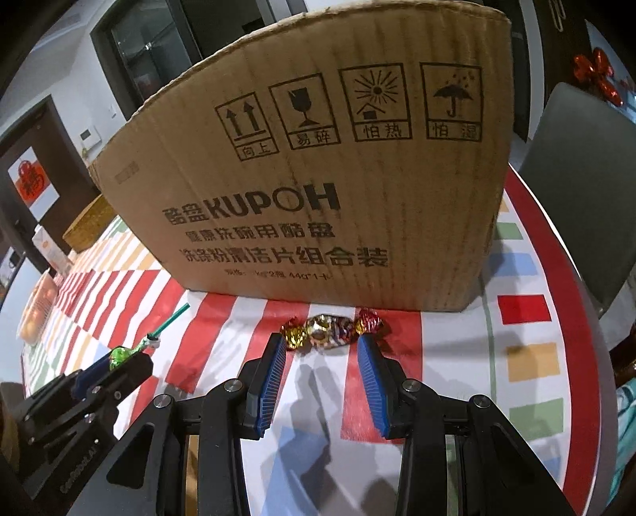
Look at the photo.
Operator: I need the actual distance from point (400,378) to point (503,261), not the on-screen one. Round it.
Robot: Straight line: 5 inches.
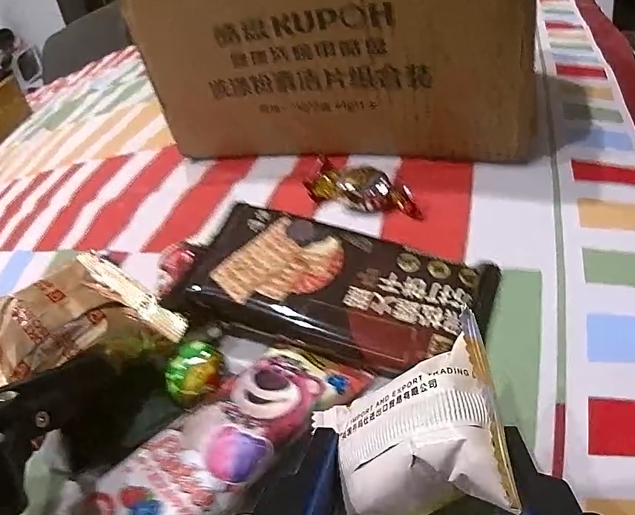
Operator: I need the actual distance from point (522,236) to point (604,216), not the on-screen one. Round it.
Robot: Straight line: 2 inches.
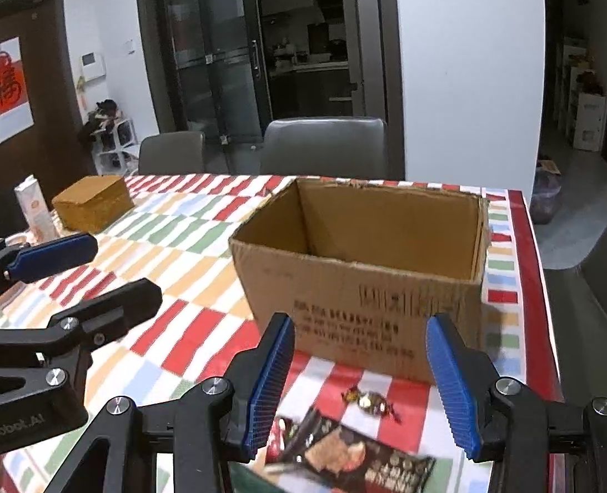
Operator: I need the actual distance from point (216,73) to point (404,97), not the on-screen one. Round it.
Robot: Straight line: 44 inches.
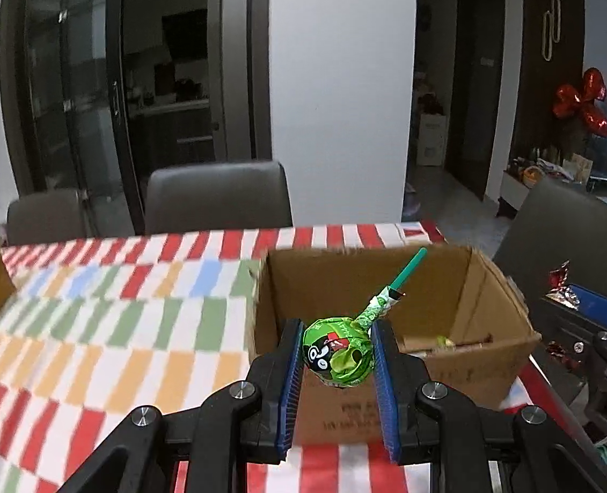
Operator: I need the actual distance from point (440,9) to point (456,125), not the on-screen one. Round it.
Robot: Straight line: 57 inches.
